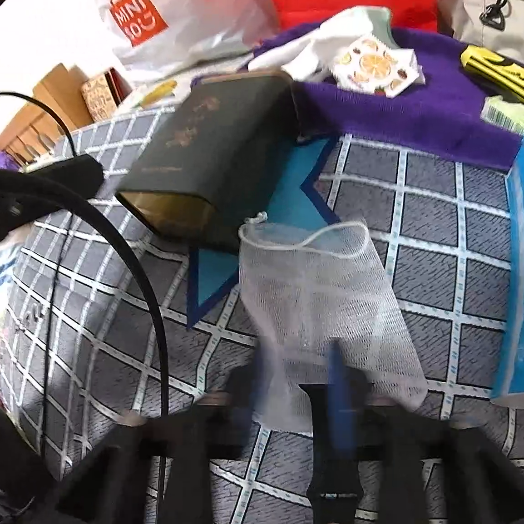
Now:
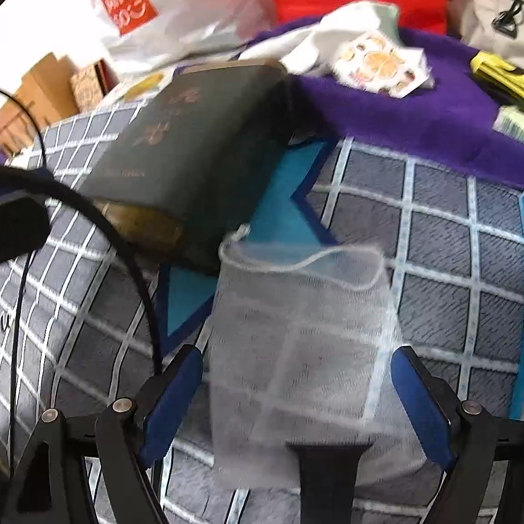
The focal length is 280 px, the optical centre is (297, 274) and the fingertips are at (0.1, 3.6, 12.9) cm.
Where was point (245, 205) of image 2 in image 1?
[262, 194]
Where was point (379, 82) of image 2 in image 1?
[374, 83]
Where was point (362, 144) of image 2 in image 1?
[360, 138]
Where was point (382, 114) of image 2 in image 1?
[378, 112]
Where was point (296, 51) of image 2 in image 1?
[298, 58]
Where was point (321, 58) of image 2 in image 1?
[322, 64]
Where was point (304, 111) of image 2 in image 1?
[308, 112]
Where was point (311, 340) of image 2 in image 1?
[320, 302]
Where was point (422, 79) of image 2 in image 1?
[413, 77]
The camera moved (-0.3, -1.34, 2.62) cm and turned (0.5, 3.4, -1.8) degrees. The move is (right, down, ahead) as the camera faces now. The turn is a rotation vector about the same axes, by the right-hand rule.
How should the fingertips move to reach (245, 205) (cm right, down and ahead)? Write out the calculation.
Match in image 1: (262, 194)
Lens distortion: too large to triangulate
Depth: about 14.0 cm
Right of the camera = (x - centre x) * depth / focal length = (245 - 297) * 14.0 / 280 = -2.6 cm
Down from the camera = (y - centre y) * depth / focal length = (205 - 274) * 14.0 / 280 = -3.5 cm
From the fingertips = (right, down, depth) - fingertips = (-2.6, -3.5, 14.0) - (0.1, 3.6, 12.9) = (-2.7, -7.1, 1.1) cm
Is that point where the fingertips would close? no
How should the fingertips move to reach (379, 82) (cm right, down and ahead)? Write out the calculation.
Match in image 1: (374, 83)
Lens distortion: too large to triangulate
Depth: about 17.7 cm
Right of the camera: about 6.5 cm
Down from the camera: about -15.2 cm
From the fingertips = (right, down, depth) - fingertips = (6.5, -15.2, 17.7) - (0.1, 3.6, 12.9) = (6.4, -18.8, 4.8) cm
Is that point where the fingertips would close? no
